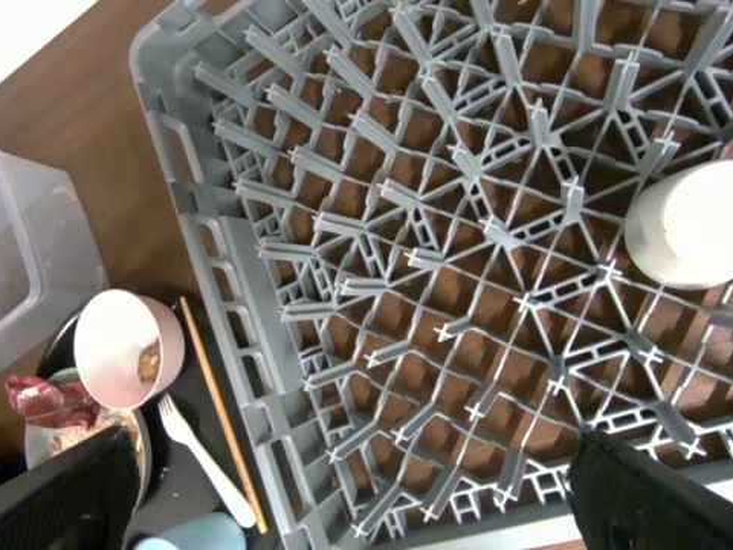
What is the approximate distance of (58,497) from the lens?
0.069m

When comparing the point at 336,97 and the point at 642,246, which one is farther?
the point at 336,97

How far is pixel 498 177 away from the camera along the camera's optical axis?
0.391 meters

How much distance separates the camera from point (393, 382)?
0.423 m

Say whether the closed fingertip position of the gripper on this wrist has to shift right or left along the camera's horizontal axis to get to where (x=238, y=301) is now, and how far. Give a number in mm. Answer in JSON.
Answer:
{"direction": "left", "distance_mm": 102}

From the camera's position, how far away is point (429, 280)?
0.407m

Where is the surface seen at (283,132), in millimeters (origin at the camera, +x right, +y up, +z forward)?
(-78, 133, 460)

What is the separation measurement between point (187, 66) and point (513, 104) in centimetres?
29.5

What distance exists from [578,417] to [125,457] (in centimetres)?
34.6

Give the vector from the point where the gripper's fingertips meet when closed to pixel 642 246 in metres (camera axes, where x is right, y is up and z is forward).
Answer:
(0.178, 0.053, 0.224)

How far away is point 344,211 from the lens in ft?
1.444

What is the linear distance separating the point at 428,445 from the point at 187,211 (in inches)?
10.88

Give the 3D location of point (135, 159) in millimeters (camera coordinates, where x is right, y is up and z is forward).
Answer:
(-260, 130, 548)

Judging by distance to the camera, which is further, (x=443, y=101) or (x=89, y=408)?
(x=89, y=408)

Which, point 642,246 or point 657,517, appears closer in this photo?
point 657,517

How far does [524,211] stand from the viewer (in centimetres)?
38.2

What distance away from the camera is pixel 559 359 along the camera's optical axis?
36.5 cm

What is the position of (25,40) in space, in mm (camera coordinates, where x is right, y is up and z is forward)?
(-418, 287, 590)

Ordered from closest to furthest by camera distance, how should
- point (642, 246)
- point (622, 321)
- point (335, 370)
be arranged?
1. point (642, 246)
2. point (622, 321)
3. point (335, 370)

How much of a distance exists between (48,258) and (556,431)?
0.497 meters

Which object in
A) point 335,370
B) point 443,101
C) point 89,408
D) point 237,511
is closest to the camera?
point 443,101

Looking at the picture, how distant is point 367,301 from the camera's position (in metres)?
0.430

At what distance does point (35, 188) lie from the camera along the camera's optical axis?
52.7 cm

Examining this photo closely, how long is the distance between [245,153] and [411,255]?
210 mm

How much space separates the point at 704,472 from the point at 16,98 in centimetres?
82.6

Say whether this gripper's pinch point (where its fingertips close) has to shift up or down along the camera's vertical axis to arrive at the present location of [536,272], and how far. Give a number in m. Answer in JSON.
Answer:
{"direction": "up", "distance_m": 0.036}

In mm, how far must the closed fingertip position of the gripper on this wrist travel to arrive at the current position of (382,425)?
343
